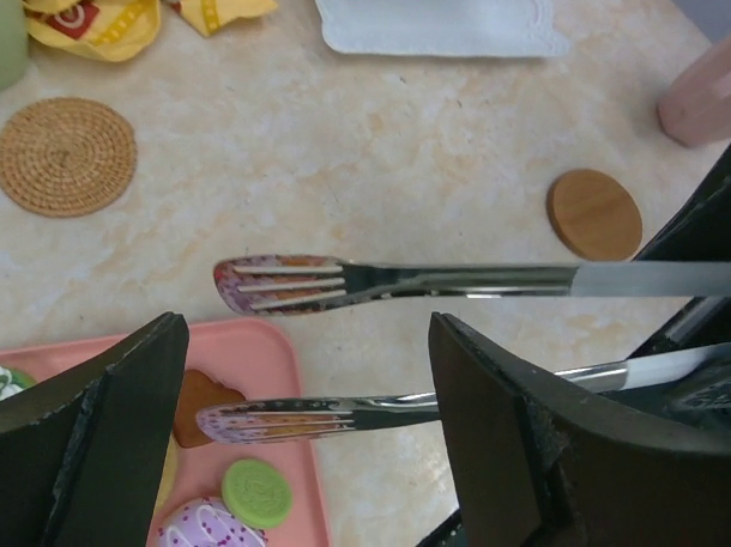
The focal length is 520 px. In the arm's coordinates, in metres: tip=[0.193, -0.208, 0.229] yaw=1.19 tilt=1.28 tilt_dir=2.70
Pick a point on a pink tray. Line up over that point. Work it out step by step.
Pink tray: pixel (239, 348)
Where the gripper would land: (244, 414)
Offset right in the picture ~ -0.006 m
Offset up in the picture ~ 0.043 m
Picture right, in the arm's axes = (cos(yaw), sin(yaw)) = (cos(1.19), sin(1.19)) = (0.372, 0.928)
Picture up, in the arm's axes = (-sin(yaw), cos(yaw)) = (-0.928, 0.372)
Move = offset right * picture right + offset up * picture up = -0.006 * (0.372, 0.928) + 0.043 * (-0.928, 0.372) = (-0.042, 0.010) m
Goal = tip + move = (0.193, -0.208) + (-0.042, 0.010) = (0.151, -0.198) m
Distance to move = sqrt((-0.042)**2 + 0.010**2) = 0.043 m
Already lined up (within 0.02 m)? 0.043 >= 0.02, so no
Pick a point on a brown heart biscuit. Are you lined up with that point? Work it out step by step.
Brown heart biscuit: pixel (200, 384)
Where the gripper would land: (244, 414)
Offset right in the picture ~ -0.029 m
Offset up in the picture ~ 0.016 m
Picture right, in the arm's axes = (cos(yaw), sin(yaw)) = (cos(1.19), sin(1.19)) = (0.372, 0.928)
Picture up, in the arm's axes = (-sin(yaw), cos(yaw)) = (-0.928, 0.372)
Move = offset right * picture right + offset up * picture up = -0.029 * (0.372, 0.928) + 0.016 * (-0.928, 0.372) = (-0.026, -0.021) m
Goal = tip + move = (0.193, -0.208) + (-0.026, -0.021) = (0.167, -0.229) m
Distance to move = sqrt((-0.026)**2 + (-0.021)**2) = 0.033 m
Lined up (within 0.02 m)? 0.033 >= 0.02, so no
